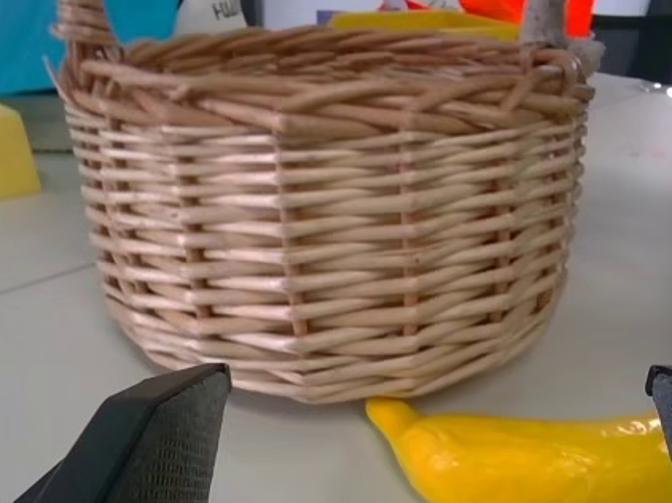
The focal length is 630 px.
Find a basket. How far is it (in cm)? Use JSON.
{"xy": [335, 212], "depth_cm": 18.1}
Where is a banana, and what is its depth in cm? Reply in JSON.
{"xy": [543, 475], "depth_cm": 16.8}
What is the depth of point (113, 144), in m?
0.195
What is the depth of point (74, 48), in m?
0.202
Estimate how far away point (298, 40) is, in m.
0.312
